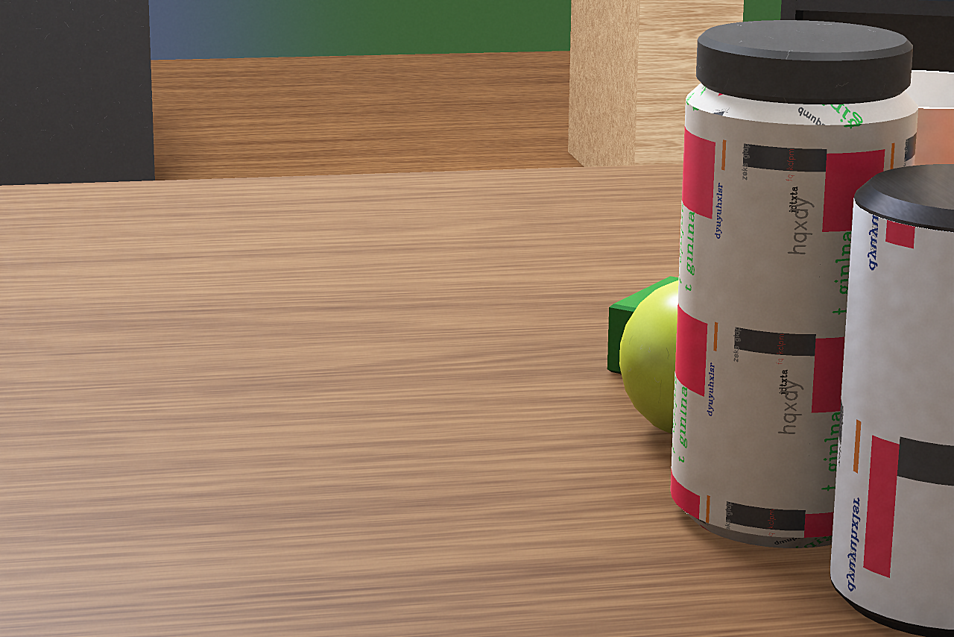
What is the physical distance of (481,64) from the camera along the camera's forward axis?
512.5 cm

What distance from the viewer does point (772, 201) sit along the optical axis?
2.003ft

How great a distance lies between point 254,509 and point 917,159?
0.335m

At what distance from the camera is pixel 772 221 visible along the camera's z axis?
612mm

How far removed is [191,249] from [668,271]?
220 millimetres

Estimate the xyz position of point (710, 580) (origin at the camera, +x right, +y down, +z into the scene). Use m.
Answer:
(0.069, 0.077, 0.622)

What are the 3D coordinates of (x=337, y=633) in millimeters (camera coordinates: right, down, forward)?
(-39, 87, 585)

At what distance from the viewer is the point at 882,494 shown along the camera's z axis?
580mm

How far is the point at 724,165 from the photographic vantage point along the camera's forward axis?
24.26 inches

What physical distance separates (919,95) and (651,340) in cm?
27.4

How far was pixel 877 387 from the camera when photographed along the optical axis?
1.885 feet

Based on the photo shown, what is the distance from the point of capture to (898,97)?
61.9 centimetres

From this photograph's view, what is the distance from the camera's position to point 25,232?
100.3cm

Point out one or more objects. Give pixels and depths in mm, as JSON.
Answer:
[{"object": "jar", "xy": [775, 264], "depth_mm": 615}]

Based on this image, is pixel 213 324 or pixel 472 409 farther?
pixel 213 324

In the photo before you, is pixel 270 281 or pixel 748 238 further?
pixel 270 281

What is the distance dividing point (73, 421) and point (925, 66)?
177.4 cm

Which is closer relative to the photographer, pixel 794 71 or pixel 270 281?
pixel 794 71
